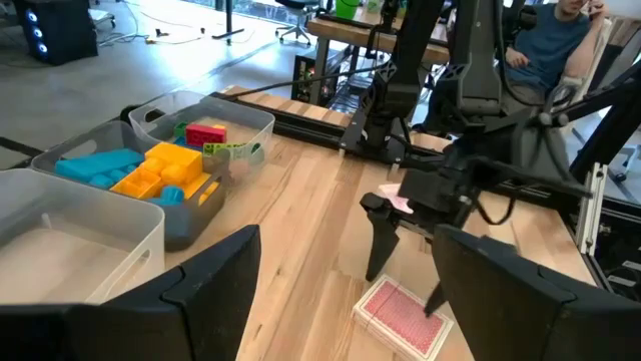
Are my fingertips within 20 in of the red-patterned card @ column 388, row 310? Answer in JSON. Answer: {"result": true}
